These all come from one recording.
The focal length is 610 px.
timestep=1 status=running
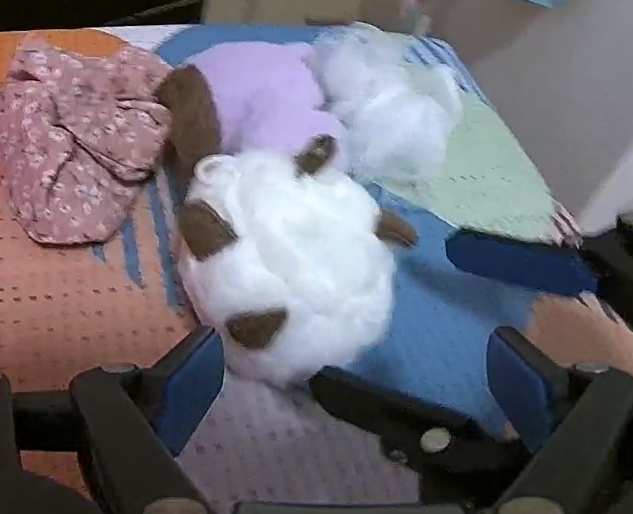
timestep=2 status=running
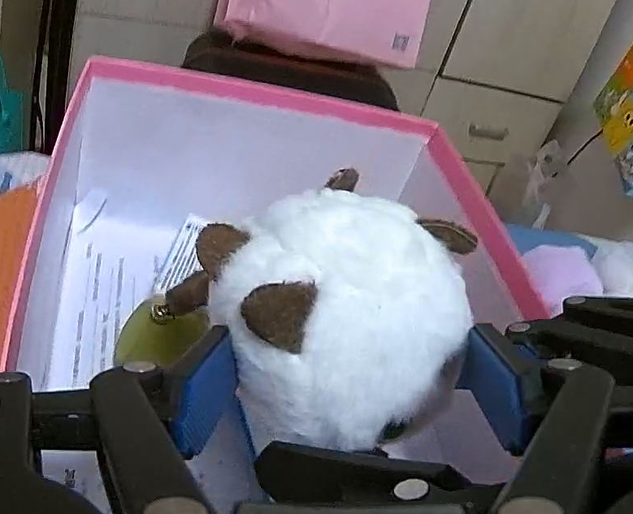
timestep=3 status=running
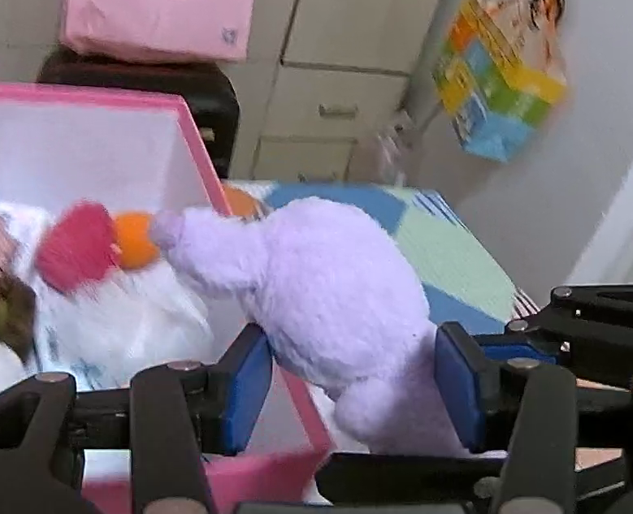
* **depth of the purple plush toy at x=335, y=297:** 5.8 in.
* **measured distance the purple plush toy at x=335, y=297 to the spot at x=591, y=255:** 36.6 in.
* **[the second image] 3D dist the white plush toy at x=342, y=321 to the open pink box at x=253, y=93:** 8.1 in.
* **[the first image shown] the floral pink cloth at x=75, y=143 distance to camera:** 9.2 in.
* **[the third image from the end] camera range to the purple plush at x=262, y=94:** 10.5 in.
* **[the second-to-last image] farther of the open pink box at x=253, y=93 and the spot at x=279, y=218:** The open pink box at x=253, y=93.
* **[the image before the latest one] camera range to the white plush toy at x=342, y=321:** 5.4 in.
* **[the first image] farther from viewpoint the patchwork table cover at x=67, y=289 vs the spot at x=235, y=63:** The spot at x=235, y=63.
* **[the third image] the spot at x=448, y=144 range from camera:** 50.8 in.
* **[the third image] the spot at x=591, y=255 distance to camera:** 37.6 in.
